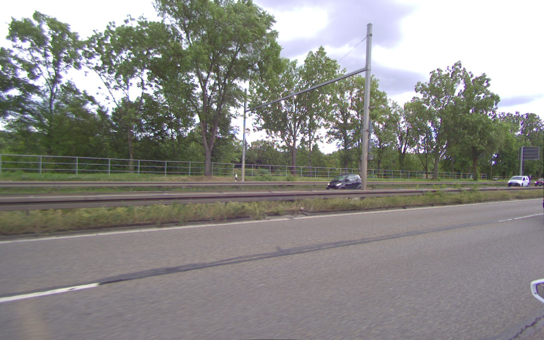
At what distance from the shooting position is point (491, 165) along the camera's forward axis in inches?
3075

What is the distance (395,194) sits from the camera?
1373cm

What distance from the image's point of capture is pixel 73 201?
7.24 meters

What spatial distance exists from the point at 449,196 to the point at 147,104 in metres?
29.5

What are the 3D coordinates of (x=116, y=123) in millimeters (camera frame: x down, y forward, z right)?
(-5031, 29926, -16962)

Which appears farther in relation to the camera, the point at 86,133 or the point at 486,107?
the point at 486,107

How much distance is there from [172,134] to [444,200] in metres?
25.2

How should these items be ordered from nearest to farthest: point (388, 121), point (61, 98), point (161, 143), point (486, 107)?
1. point (61, 98)
2. point (161, 143)
3. point (486, 107)
4. point (388, 121)

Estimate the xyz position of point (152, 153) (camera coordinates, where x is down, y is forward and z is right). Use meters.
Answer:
(-2.08, 31.92, -13.88)

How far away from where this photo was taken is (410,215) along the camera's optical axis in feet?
32.3

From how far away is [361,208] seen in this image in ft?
37.7

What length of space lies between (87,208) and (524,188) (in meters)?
27.9

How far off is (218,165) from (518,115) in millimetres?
89935

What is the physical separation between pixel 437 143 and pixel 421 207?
103 ft

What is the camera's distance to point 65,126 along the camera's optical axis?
23440 millimetres

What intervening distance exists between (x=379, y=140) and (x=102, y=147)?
3705 centimetres

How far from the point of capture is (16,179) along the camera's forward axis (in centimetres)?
1597

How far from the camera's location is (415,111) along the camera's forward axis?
137 feet

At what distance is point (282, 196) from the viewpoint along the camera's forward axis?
10.6m

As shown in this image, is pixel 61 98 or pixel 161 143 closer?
pixel 61 98

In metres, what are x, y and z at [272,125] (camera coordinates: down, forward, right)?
(-5.38, 33.93, -0.17)

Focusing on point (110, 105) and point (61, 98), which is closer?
point (61, 98)

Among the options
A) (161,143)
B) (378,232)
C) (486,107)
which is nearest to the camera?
(378,232)
